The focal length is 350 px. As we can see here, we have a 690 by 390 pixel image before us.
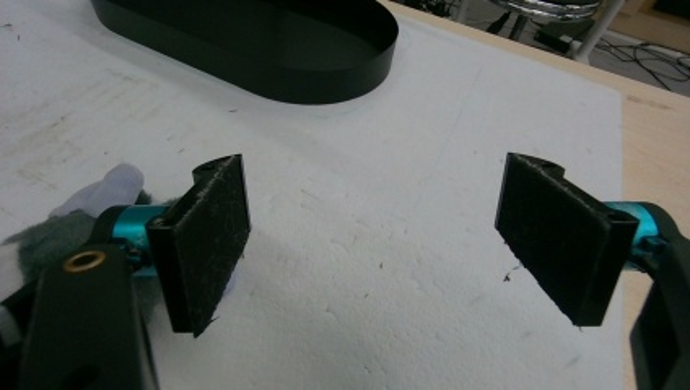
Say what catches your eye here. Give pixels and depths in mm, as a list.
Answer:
- plush toy (98, 199): 131 mm

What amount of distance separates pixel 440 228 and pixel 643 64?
2117 millimetres

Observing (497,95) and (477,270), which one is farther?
(497,95)

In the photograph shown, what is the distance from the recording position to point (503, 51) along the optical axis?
35.2 cm

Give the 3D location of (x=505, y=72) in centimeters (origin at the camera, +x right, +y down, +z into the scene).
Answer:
(15.0, -11.5, 32.5)

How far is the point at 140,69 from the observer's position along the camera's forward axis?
0.905 feet

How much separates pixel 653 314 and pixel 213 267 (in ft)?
0.310

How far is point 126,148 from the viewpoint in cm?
22.1

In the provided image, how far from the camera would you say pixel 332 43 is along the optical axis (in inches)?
12.84

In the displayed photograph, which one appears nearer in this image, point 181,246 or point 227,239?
point 181,246

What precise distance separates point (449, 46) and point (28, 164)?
349 millimetres

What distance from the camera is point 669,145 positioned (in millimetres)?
276

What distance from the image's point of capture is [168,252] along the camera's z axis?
0.231 feet

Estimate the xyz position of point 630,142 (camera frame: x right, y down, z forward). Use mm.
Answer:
(224, -42, 273)

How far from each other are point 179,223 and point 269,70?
7.92 inches

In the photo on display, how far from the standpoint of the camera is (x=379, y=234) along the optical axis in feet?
0.648

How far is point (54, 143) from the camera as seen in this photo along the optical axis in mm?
219

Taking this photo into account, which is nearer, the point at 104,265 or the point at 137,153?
the point at 104,265
